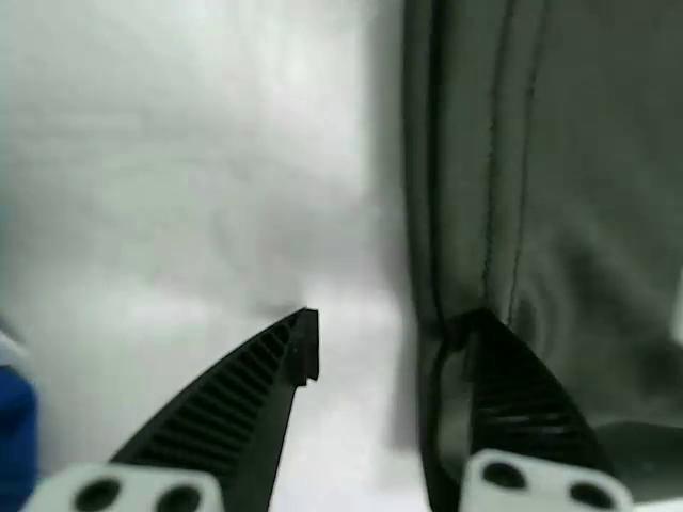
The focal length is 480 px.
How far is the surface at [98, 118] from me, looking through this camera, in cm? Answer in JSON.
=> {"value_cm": 10.3}
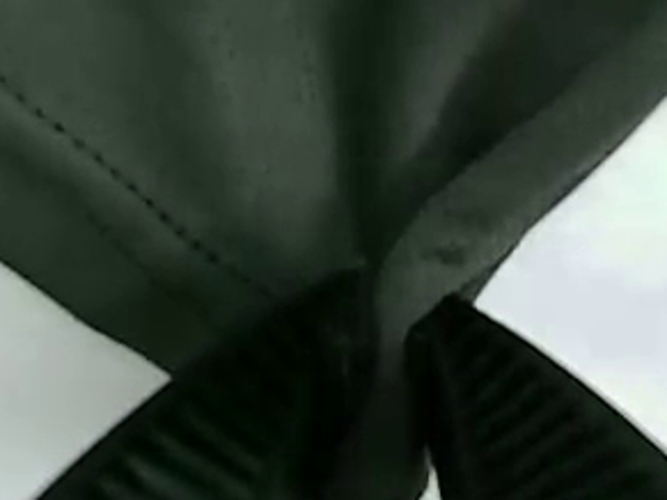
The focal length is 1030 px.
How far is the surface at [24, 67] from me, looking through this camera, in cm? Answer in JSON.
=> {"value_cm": 12.3}
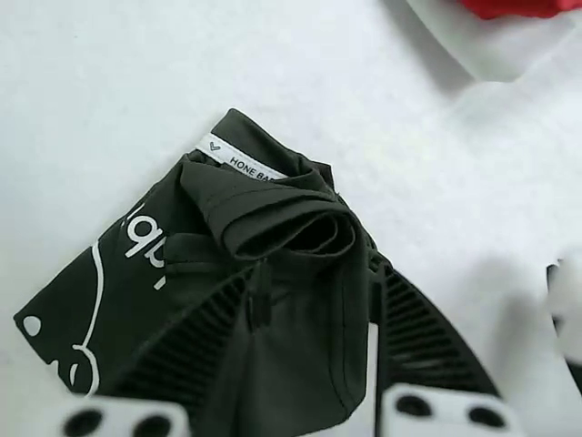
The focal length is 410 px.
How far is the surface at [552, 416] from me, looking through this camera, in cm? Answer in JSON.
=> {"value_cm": 21.4}
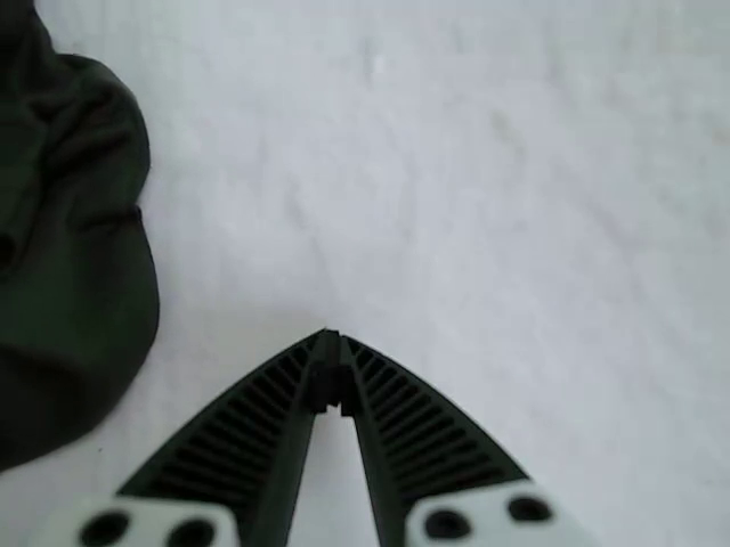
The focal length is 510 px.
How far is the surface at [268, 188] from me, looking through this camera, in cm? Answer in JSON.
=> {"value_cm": 14.1}
